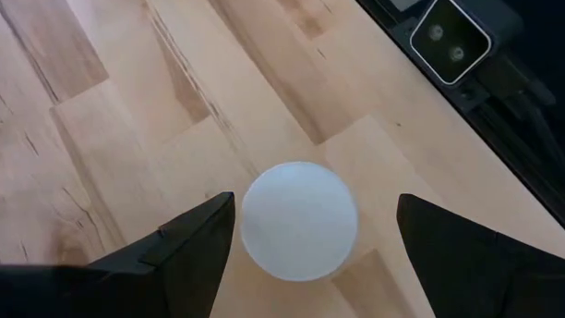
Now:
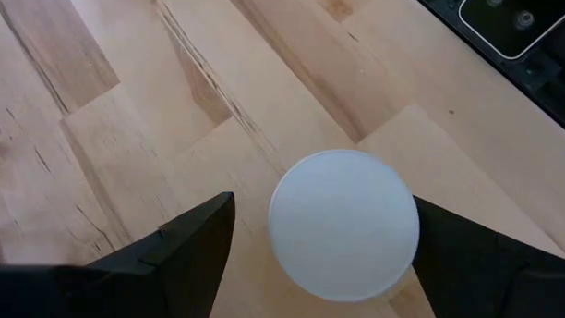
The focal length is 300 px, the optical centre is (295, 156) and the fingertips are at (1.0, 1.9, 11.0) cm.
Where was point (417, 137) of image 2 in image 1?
[369, 144]
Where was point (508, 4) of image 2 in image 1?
[445, 39]
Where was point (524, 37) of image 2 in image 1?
[457, 67]
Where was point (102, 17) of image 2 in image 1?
[96, 16]
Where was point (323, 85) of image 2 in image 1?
[292, 94]
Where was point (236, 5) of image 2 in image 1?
[222, 17]
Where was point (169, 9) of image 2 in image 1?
[159, 15]
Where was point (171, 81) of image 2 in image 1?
[156, 80]
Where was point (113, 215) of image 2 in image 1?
[96, 197]
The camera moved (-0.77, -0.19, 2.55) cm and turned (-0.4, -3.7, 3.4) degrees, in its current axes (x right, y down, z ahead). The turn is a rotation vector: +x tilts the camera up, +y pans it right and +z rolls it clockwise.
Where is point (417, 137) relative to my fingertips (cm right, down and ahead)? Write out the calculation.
Match in image 1: (369, 144)
Lens distortion: small
With the camera's turn undone = (369, 144) rotated by (0.4, 3.7, -3.4) degrees = (389, 137)
Parallax in x = 389 - 417 = -28 px
Pixels from centre = 389 - 295 = 94 px
Depth = (focal length * move right - pixels from centre * move ahead) / parallax = (300 * (-0.77) - 94 * 2.55) / (-28) = (-231 - 239.7) / (-28) = -470.7 / (-28) = 16.8 cm
Right of the camera = (x - centre x) * depth / focal length = (417 - 295) * 16.8 / 300 = 6.8 cm
Down from the camera = (y - centre y) * depth / focal length = (137 - 156) * 16.8 / 300 = -1.1 cm
From the fingertips = (right, down, depth) - fingertips = (6.8, -1.1, 16.8) - (1.0, 1.9, 11.0) = (5.8, -3.0, 5.8) cm
Between the fingers? no
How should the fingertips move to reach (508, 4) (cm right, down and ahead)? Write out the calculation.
Match in image 1: (445, 39)
Lens distortion: small
With the camera's turn undone = (445, 39) rotated by (0.4, 3.7, -3.4) degrees = (463, 23)
Parallax in x = 463 - 508 = -45 px
Pixels from centre = 463 - 295 = 168 px
Depth = (focal length * move right - pixels from centre * move ahead) / parallax = (300 * (-0.77) - 168 * 2.55) / (-45) = (-231 - 428.4) / (-45) = -659.4 / (-45) = 14.7 cm
Right of the camera ~ 10.6 cm
Down from the camera ~ -7.6 cm
From the fingertips = (right, down, depth) - fingertips = (10.6, -7.6, 14.7) - (1.0, 1.9, 11.0) = (9.6, -9.5, 3.7) cm
Between the fingers? no
